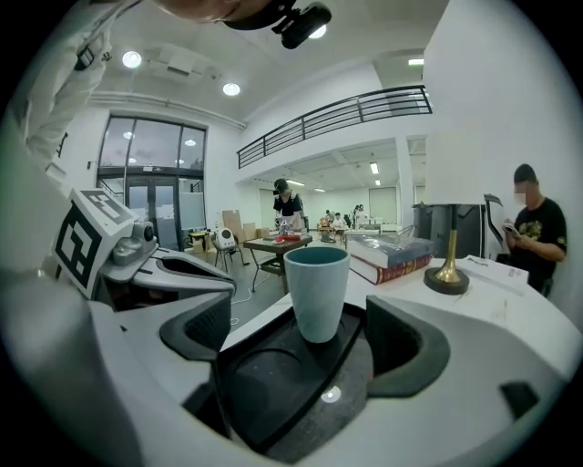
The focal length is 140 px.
Camera-to-cup at (317,292) range, in cm?
That's 14 cm.
How far is the cup at (317,292) located from the spot at pixel (312,255), in cm?
I get 6 cm.
depth from camera for the spot at pixel (312,255)
Report lengths in cm.
It's 19 cm away.
Is the spot at pixel (336,104) more remote from the camera than the spot at pixel (258,186)? True or false?
False
What depth would a depth sensor at the camera report for the spot at pixel (208,172), in cm?
About 417 cm from the camera.
